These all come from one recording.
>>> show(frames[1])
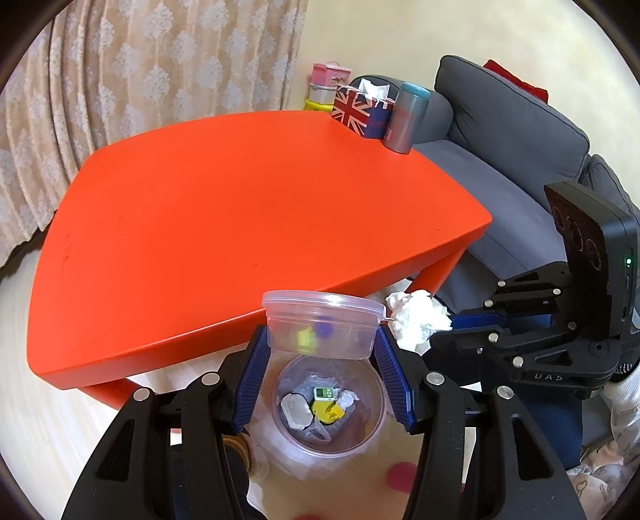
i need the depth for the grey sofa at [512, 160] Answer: 0.729 meters or so.
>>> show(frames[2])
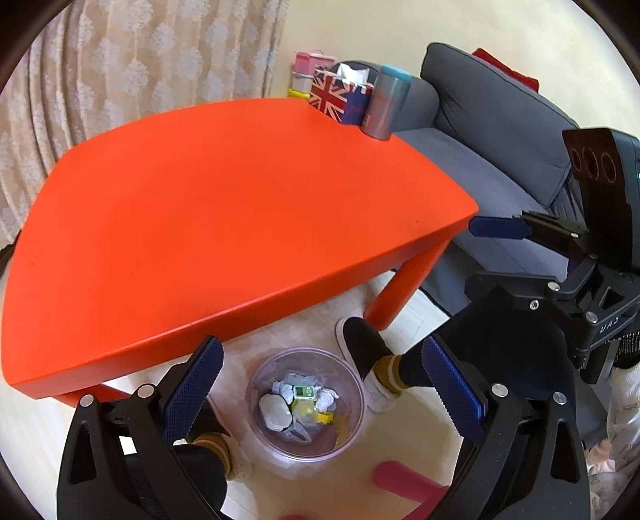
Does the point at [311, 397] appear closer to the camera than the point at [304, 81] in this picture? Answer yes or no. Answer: Yes.
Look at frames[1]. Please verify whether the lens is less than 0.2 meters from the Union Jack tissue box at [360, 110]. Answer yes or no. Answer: No.
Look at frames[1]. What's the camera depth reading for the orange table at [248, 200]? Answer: It's roughly 0.274 meters from the lens.
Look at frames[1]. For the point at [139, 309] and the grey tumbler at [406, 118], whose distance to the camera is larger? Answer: The grey tumbler at [406, 118] sits farther back.
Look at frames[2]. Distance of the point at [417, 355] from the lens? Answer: Depth: 0.422 meters.
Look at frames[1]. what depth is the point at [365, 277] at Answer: 0.237 meters.
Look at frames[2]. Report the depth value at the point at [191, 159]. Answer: About 0.276 meters from the camera.
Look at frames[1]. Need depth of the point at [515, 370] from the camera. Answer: The camera is 0.103 meters from the point at [515, 370].
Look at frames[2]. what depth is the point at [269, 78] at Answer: It's 1.062 meters away.
